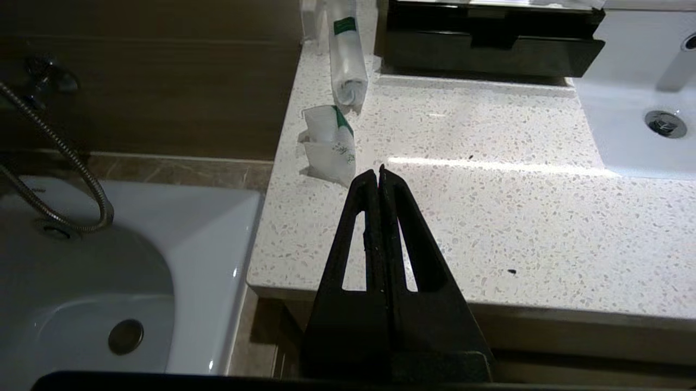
length of the small sachet near (329,144): 0.067 meters
the small sachet near (329,144) aperture needed: 0.045 meters
the bathtub near (109,272)/the long sachet near (347,60) farther from lens: the bathtub
